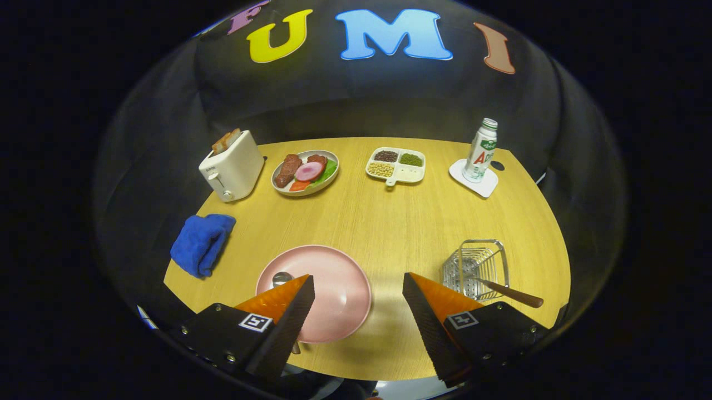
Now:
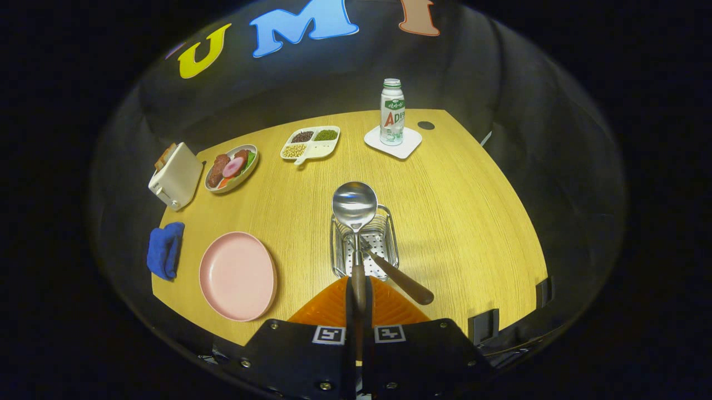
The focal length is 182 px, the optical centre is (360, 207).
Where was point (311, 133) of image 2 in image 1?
[395, 154]
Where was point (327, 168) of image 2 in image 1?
[417, 194]
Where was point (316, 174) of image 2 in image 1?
[407, 198]
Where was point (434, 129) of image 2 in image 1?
[504, 170]
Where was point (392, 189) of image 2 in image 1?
[478, 224]
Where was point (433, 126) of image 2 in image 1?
[503, 167]
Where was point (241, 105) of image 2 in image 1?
[318, 107]
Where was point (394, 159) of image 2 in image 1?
[477, 196]
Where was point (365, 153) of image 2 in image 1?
[450, 185]
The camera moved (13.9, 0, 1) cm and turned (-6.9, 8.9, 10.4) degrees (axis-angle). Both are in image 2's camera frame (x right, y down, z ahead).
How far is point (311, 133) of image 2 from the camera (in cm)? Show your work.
In image 1: (395, 154)
Lens distortion: too large to triangulate
Depth ≈ 51.3 cm
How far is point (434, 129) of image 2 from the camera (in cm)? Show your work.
In image 1: (504, 170)
Lens distortion: too large to triangulate
Depth ≈ 48.7 cm
